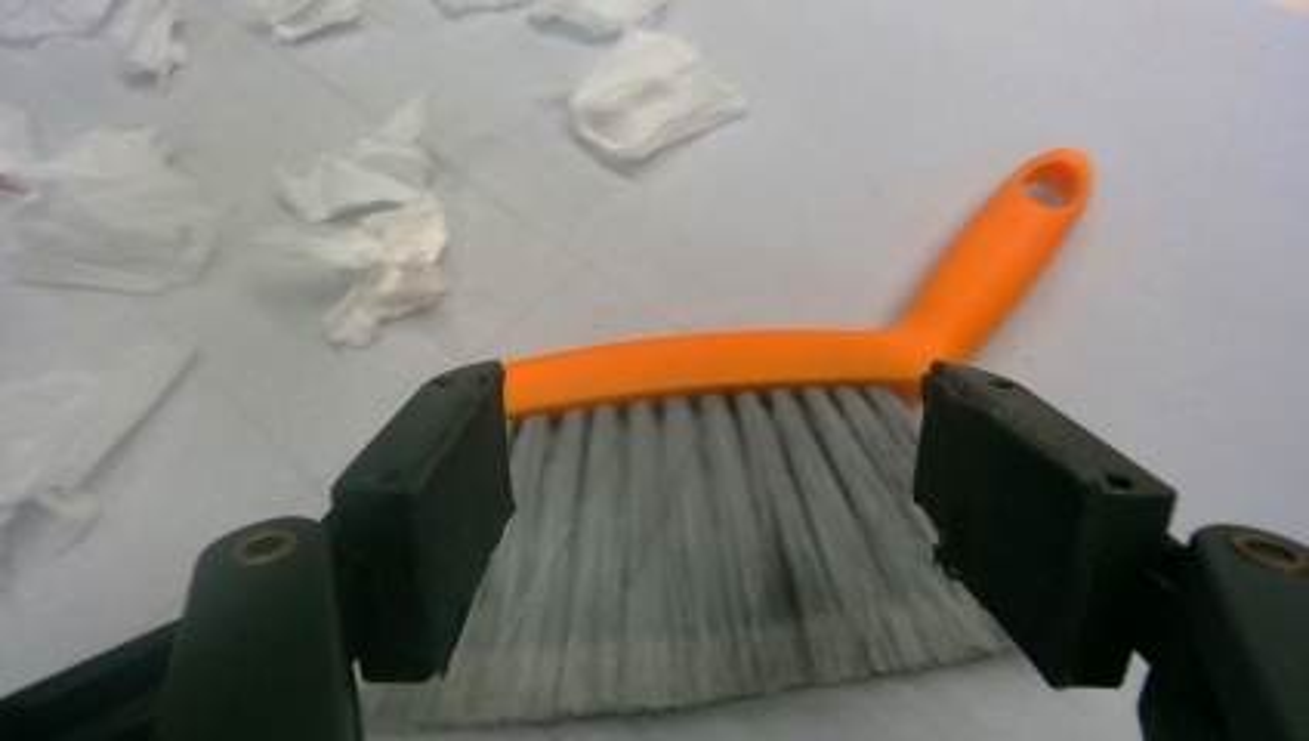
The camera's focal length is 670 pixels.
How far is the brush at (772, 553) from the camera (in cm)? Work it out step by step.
Actual size ≈ 7.8 cm
Edges: (687, 337), (822, 679)
Apparent size = √((822 - 687)² + (679 - 337)²) = 368 px
Distance = focal length · actual size / apparent size = 670 · 7.8 / 368 = 14.2 cm
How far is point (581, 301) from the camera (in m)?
0.19
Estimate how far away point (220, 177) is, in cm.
20.9
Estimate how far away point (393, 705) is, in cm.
11.5
